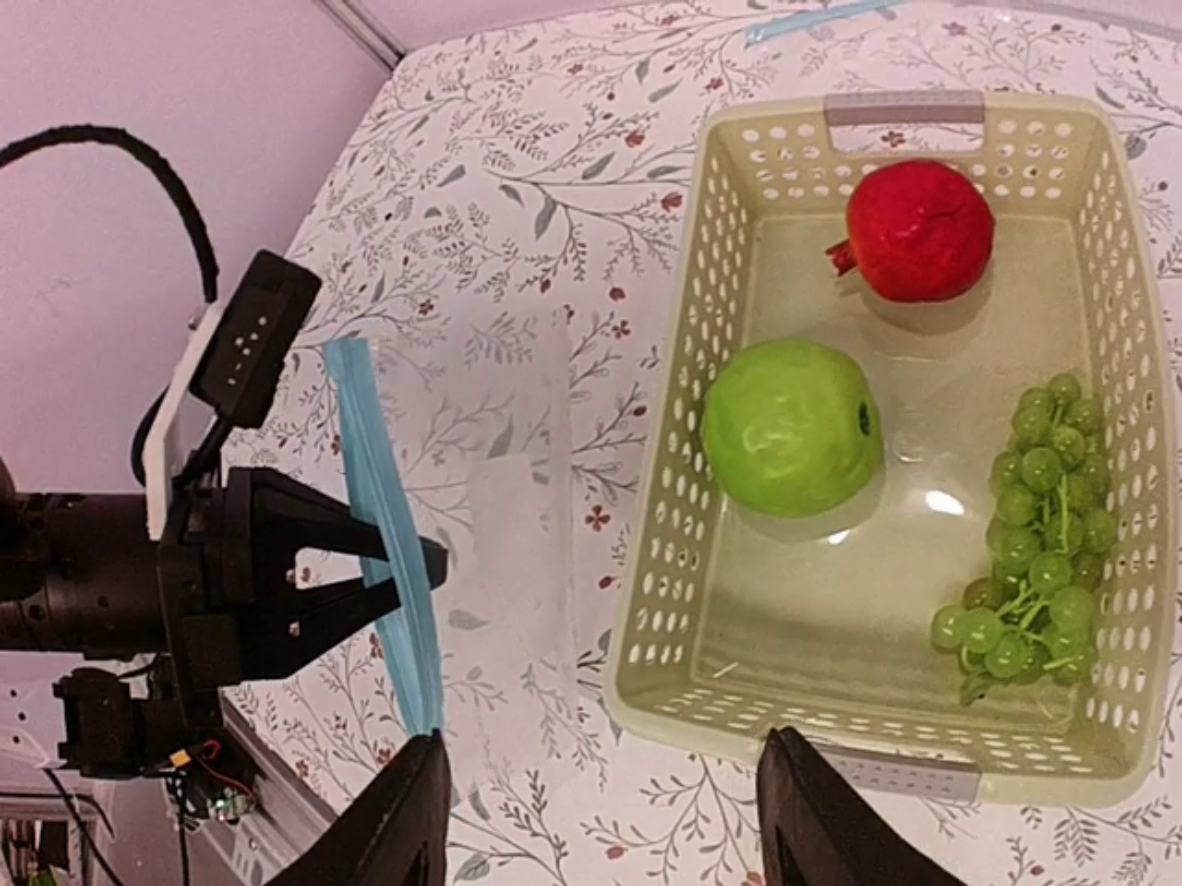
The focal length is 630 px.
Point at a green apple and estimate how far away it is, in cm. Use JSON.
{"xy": [789, 419], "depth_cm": 23.5}
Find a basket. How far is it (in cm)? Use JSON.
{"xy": [752, 628], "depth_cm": 29.0}
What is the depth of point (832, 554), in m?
0.283
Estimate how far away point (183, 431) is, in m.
0.174
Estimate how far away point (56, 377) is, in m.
0.461
